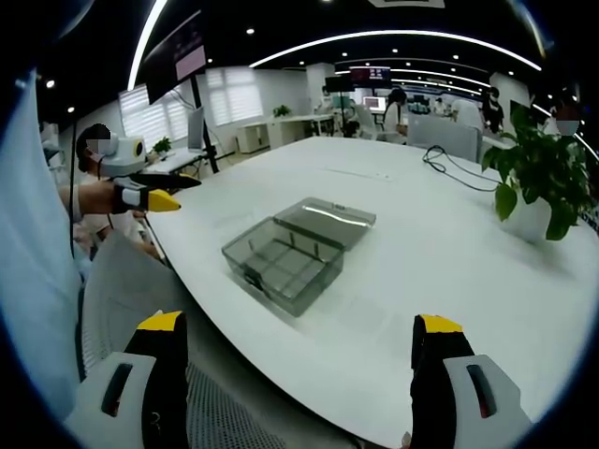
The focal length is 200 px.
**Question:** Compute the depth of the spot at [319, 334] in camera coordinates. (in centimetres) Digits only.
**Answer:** 21.5

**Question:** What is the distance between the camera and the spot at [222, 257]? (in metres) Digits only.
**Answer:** 0.356

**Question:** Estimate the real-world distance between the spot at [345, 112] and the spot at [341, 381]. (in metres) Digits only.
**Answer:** 4.157

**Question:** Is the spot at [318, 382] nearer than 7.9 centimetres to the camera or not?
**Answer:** no

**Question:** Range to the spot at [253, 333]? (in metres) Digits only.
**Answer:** 0.224

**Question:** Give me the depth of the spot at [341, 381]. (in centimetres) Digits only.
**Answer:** 16.2

